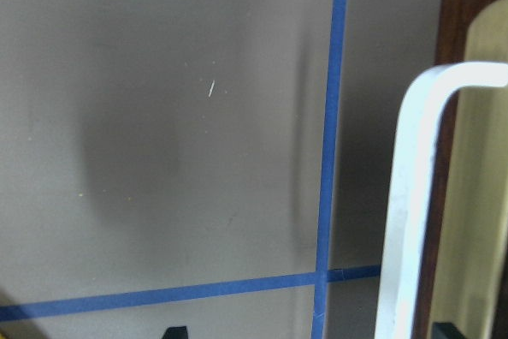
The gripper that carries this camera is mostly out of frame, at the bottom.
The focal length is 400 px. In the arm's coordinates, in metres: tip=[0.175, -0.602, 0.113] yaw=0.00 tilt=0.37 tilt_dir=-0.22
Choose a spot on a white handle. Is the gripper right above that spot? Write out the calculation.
White handle: pixel (430, 91)
Where the gripper would land: (232, 243)
Offset right in the image ≈ 0.028 m
Offset up in the image ≈ 0.093 m
Image right, in the arm's axes = (cos(yaw), sin(yaw)) = (cos(0.00), sin(0.00)) = (1.000, 0.000)
Image up, in the arm's axes = (-sin(yaw), cos(yaw)) = (0.000, 1.000)
Move = offset right × image right + offset up × image up = 0.028 × (1.000, 0.000) + 0.093 × (0.000, 1.000) = (0.028, 0.093) m
New position = tip + move = (0.175, -0.602) + (0.028, 0.093) = (0.203, -0.509) m
Length of the move = √(0.028² + 0.093²) = 0.097 m
Lined up (within 0.02 m)? 0.097 ≥ 0.02, so no
